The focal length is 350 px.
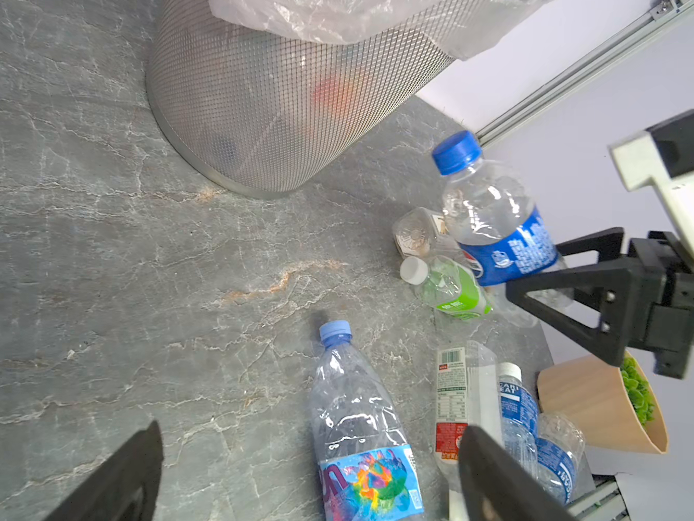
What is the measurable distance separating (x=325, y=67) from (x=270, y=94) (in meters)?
0.047

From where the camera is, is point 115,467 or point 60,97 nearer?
point 115,467

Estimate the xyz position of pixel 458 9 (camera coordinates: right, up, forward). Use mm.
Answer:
(58, 125, 194)

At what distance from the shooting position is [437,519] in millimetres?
397

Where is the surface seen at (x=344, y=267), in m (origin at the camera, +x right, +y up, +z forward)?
(-0.006, -0.007, 0.435)

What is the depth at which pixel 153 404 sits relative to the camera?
24.6 cm

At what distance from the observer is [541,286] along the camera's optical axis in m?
0.278

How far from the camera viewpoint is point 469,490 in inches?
3.71

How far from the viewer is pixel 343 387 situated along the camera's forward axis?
1.056 ft

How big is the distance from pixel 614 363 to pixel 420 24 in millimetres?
240

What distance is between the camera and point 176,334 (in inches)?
10.74

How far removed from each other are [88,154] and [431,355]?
44.3 cm

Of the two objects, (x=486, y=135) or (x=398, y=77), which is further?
(x=486, y=135)

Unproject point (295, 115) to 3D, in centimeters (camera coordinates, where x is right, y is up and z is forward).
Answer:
(-4.2, 10.6, 26.9)

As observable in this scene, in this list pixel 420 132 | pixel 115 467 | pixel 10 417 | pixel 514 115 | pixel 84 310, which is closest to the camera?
pixel 115 467

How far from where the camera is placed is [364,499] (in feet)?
0.921

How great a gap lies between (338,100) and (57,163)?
228 mm

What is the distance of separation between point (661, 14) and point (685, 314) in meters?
0.757

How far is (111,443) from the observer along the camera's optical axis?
22.1cm

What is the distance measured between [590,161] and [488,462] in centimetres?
89.3

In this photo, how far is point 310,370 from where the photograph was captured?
1.154 feet

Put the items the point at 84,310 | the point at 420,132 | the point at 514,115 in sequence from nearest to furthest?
the point at 84,310, the point at 420,132, the point at 514,115

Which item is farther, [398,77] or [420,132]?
[420,132]
